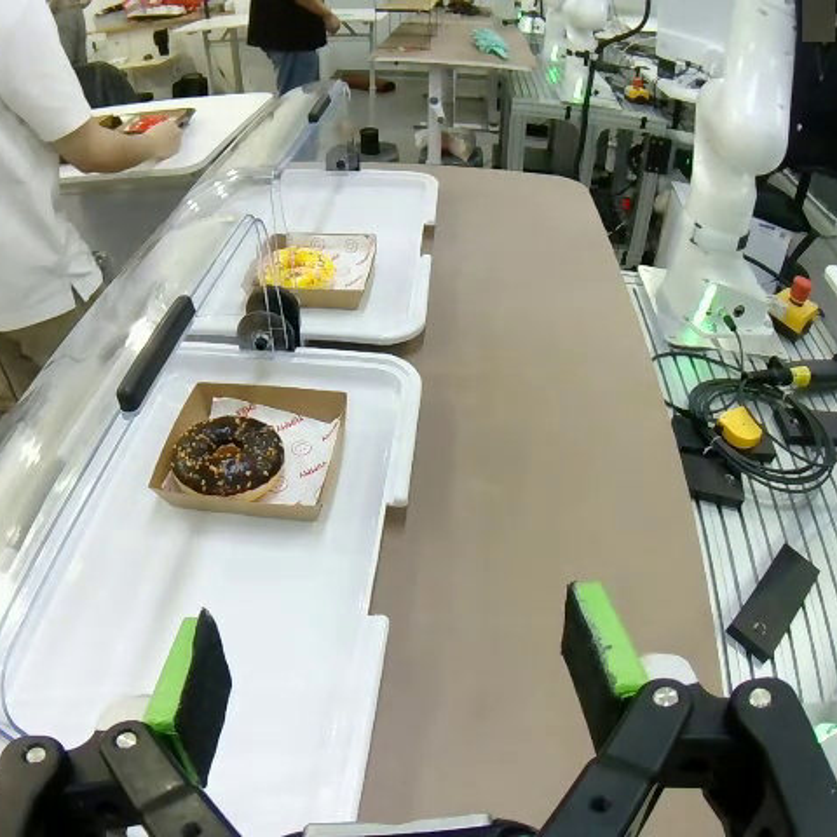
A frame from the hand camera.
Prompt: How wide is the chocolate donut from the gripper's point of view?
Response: roughly 9.2 centimeters

